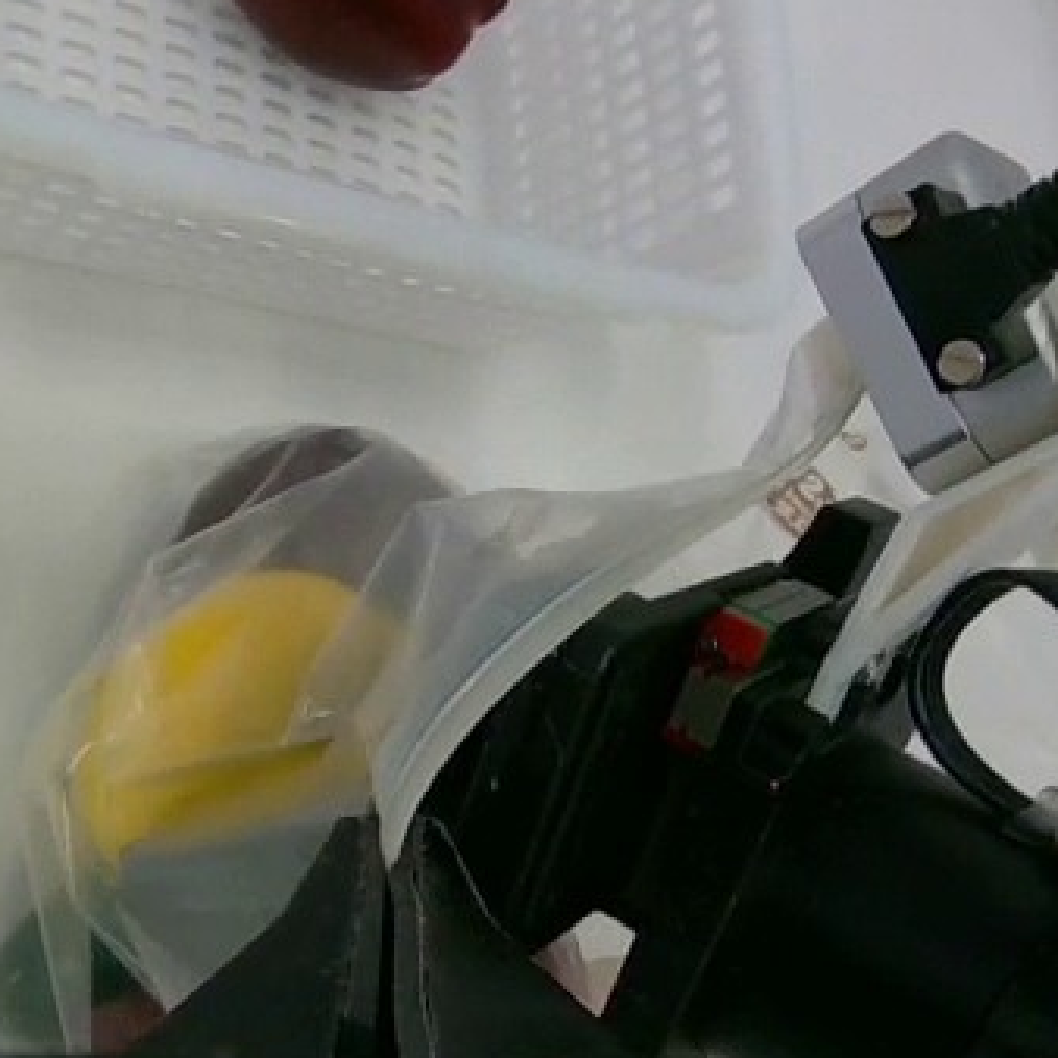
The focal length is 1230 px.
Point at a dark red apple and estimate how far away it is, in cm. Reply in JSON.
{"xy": [383, 17], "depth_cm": 34.1}
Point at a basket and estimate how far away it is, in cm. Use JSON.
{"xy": [42, 136], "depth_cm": 23.4}
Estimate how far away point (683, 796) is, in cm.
16.2
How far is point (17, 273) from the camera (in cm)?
33.4
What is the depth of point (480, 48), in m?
0.429
